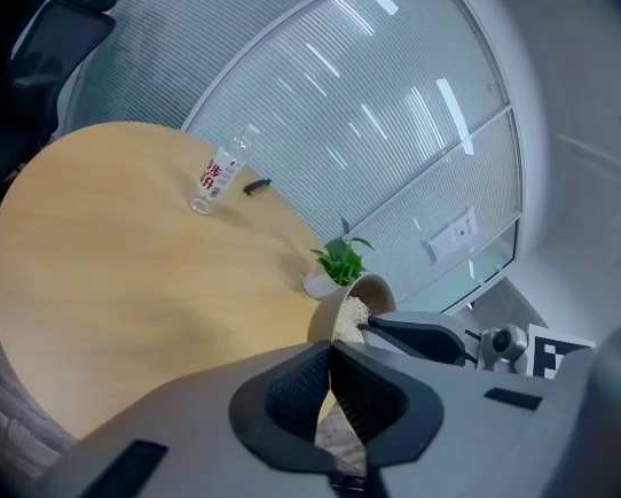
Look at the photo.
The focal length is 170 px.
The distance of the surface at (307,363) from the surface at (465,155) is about 140 centimeters.
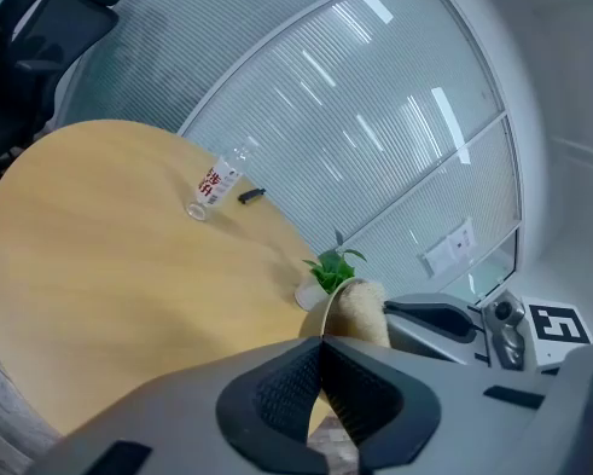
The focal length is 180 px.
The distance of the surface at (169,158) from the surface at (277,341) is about 60 centimeters.
